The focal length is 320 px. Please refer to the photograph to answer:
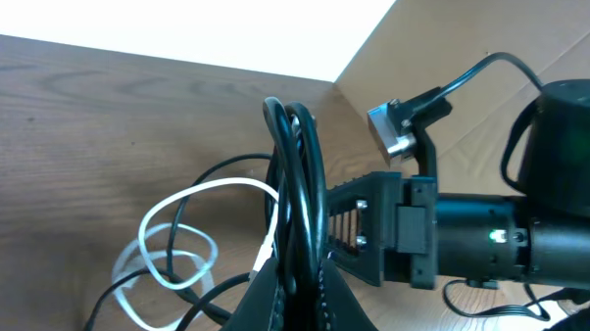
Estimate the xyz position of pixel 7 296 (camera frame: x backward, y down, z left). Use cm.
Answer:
(-29.6, 12.0, 26.4)

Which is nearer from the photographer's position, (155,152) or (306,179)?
(306,179)

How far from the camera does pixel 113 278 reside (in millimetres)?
350

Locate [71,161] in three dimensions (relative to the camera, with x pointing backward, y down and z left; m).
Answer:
(-0.410, -0.006, 0.286)

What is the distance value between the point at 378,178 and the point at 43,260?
34.9 centimetres

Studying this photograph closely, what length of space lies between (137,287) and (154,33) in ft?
1.568

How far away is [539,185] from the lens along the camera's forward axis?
17.0 cm

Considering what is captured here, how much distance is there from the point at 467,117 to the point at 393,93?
21.9 cm

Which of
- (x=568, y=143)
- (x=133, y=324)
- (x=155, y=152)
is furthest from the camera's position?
(x=155, y=152)

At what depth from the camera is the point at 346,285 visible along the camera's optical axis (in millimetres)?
76

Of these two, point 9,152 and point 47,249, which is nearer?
point 47,249

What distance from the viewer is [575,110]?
0.483 ft

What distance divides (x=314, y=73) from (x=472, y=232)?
2.852ft

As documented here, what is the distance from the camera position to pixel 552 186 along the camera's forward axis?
16.4cm

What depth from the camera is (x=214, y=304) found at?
39.0 cm

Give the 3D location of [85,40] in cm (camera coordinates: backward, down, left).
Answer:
(-55.7, -21.7, 36.4)

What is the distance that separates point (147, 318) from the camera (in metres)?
0.343

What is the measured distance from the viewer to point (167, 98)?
0.584m

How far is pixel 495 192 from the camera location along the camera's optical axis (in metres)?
0.782

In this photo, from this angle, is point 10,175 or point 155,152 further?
point 155,152

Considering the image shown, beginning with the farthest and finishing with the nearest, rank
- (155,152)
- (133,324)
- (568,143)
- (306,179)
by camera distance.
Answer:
1. (155,152)
2. (133,324)
3. (568,143)
4. (306,179)

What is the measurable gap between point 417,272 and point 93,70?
578 mm

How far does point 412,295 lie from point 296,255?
604mm
